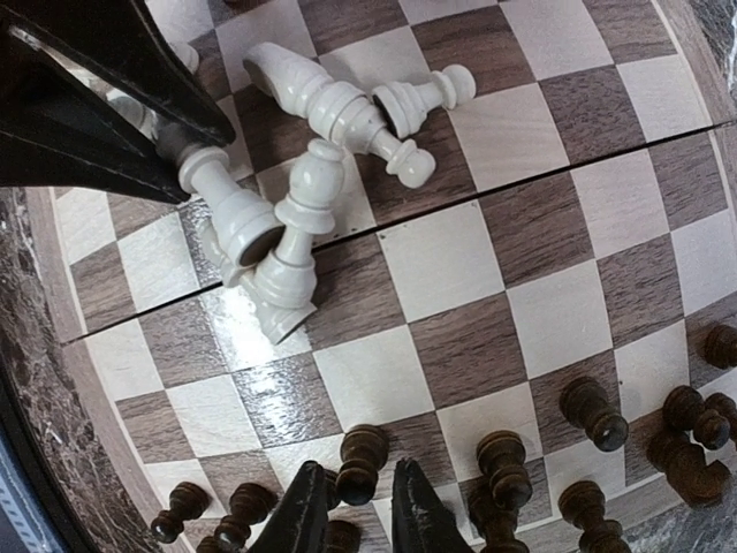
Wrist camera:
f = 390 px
Input: Guess how far point (457, 93) is from the lens. I need it in inches. No need to be exact. Reply in plain English.
Output: 4 inches from the camera.
Input: What is the depth value of point (237, 538)? I need it in inches. No need to be exact. Reply in plain English.
Output: Close to 4 inches.
Input: Could you estimate how far point (349, 248) is from the camera? I need it in inches. No need to be exact. Reply in plain English.
Output: It's 5 inches away.
Input: Does point (413, 58) lie farther from the camera than point (115, 241)? Yes or no?
Output: No.
Input: What's the 3D distance point (349, 248) to point (115, 241)? I need it in inches. No need to be exact. Reply in plain English.
Output: It's about 3 inches.
Input: In this image, which is closer: point (118, 300) or point (563, 139)? Reply in plain English.
Output: Going with point (563, 139).
Input: In the actual world, point (237, 538) is how far from point (457, 93)? I need it in inches. No need to be exact. Reply in plain English.
Output: Around 6 inches, point to point.
Input: How far from point (413, 58) is point (563, 139)? I need it in inches. No need to be exact. Reply in plain English.
Output: Straight line: 2 inches.
